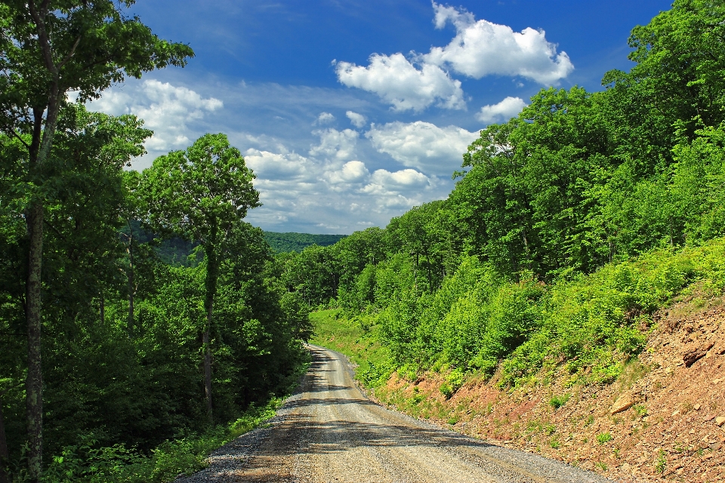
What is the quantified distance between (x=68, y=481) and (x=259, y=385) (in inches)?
902

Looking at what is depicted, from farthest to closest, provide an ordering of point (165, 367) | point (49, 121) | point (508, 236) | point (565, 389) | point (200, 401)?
point (508, 236), point (200, 401), point (165, 367), point (565, 389), point (49, 121)

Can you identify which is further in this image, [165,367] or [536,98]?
[536,98]

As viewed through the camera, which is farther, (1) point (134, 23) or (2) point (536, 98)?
(2) point (536, 98)

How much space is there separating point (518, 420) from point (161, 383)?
47.8ft

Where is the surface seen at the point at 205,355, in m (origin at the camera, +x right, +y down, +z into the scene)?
(-8.23, 5.97, 20.64)

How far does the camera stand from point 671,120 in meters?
25.3

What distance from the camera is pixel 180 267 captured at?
2464cm

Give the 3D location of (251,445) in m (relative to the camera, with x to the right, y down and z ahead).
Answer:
(-3.38, 6.24, 12.00)

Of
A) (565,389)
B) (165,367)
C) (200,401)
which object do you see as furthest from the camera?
(200,401)

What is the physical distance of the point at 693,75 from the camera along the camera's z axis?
25344mm

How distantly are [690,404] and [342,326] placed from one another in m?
71.9

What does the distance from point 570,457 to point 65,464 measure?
11714 mm

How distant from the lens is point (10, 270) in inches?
406

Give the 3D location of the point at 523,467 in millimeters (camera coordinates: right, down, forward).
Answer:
(3597, 5046, 8766)

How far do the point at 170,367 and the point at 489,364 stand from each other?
14.4 m

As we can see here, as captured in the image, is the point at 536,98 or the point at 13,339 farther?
the point at 536,98

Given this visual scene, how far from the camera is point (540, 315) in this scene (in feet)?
54.4

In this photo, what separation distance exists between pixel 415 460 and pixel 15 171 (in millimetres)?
11732

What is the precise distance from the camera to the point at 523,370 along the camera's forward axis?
1509 cm

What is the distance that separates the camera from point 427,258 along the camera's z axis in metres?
54.8

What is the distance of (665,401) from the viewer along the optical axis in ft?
29.8

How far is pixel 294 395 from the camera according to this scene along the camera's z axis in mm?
27922
